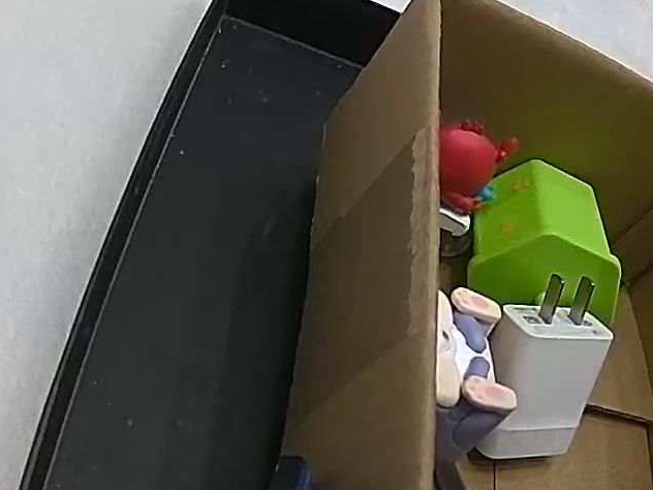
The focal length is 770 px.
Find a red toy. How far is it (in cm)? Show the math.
Position in the image: (472, 155)
Opposite edges: (451, 207), (483, 128)
Size in pixels = √((483 − 451)² + (207 − 128)²) = 85 px
True size ≈ 2.9 cm
Distance = focal length × true size ÷ size in pixels = 770 × 2.9 ÷ 85 = 26.3 cm
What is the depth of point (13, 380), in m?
0.204
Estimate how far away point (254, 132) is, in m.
0.291
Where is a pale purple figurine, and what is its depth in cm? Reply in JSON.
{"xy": [472, 398], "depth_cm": 20.7}
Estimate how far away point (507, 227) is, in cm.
25.4
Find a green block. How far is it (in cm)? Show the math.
Position in the image: (535, 231)
Opposite edges: (472, 221), (609, 250)
Size in pixels = √((609 − 472)² + (250 − 221)²) = 140 px
True size ≈ 4.8 cm
Distance = focal length × true size ÷ size in pixels = 770 × 4.8 ÷ 140 = 26.4 cm
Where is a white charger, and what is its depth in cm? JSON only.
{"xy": [547, 356], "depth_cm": 23.8}
